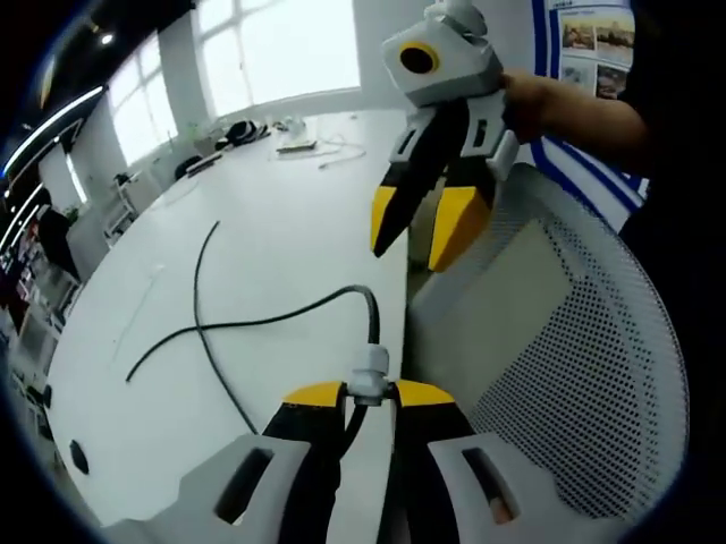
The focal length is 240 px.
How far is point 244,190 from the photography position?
633mm

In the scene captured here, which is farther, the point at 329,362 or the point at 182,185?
the point at 182,185

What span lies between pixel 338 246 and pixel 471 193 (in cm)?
32.4

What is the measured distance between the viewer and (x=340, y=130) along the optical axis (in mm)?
1010

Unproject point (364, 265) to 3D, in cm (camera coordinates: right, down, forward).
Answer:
(-0.4, -1.3, 38.3)

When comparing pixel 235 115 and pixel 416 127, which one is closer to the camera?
pixel 416 127

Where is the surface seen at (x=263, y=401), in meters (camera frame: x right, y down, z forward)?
(-0.125, 0.155, 0.242)

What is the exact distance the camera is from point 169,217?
2.013 feet

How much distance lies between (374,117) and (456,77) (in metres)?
1.375

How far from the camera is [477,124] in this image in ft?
0.386

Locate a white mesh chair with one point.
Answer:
(543, 330)

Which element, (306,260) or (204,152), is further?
(204,152)

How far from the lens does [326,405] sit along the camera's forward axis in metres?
0.081

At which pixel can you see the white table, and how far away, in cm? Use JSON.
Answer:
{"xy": [285, 204], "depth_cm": 54.0}

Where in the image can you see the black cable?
(227, 325)

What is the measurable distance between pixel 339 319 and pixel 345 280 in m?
0.068

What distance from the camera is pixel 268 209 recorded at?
1.762 ft

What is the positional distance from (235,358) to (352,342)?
16.6cm

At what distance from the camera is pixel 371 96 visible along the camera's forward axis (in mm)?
1656

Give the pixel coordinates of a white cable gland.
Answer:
[370, 373]

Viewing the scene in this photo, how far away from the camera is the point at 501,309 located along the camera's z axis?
0.174 m
